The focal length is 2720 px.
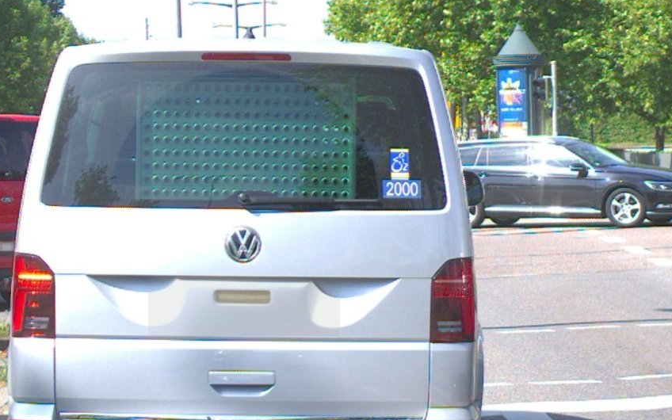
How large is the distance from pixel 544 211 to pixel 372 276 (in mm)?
34259

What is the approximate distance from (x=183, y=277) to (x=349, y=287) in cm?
67

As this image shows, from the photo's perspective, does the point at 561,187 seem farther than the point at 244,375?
Yes

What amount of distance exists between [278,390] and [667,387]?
7.88m

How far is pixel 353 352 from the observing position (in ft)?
32.5

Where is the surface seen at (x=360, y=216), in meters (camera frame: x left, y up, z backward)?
(-0.09, -0.02, -9.78)

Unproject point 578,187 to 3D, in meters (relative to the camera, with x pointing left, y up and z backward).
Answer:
(-3.89, 0.36, -43.51)

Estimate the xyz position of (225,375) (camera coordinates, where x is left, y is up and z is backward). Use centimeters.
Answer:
(40, -60, -986)

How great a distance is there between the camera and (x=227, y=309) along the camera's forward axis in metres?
9.86

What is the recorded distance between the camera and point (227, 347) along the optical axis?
9870 millimetres

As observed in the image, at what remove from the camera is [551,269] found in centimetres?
3151

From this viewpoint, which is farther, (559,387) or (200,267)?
(559,387)

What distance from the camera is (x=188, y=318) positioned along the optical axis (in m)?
9.70

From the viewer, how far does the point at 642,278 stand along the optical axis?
97.3ft

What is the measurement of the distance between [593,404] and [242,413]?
6.81m

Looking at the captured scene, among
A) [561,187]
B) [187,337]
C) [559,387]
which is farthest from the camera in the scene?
[561,187]

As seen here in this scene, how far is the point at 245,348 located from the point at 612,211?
111 ft

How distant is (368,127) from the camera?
33.1ft

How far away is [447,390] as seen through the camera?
9.93m

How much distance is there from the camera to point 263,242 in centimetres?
964

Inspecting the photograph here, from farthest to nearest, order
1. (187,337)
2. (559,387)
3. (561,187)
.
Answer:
(561,187) → (559,387) → (187,337)

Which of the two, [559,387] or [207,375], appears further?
[559,387]

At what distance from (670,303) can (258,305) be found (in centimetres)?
1644
